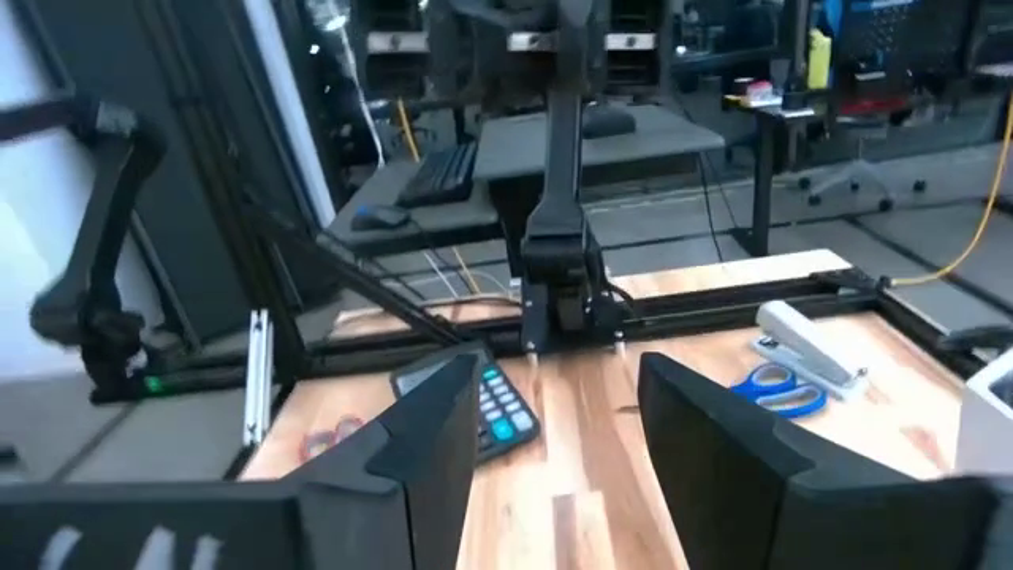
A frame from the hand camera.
<question>Check this for me: is the white stapler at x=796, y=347 wider than 0.1 m?</question>
<answer>no</answer>
<question>left or right: which way must the white stapler shift to be centred horizontally in the frame?</question>
<answer>left</answer>
<question>What camera-frame translation would place the white stapler at x=796, y=347 exactly where the blue-handled scissors at x=771, y=388 is (left/right, up/down, forward/back)? Round it.</question>
<answer>left 0.04 m, down 0.04 m, back 0.03 m</answer>
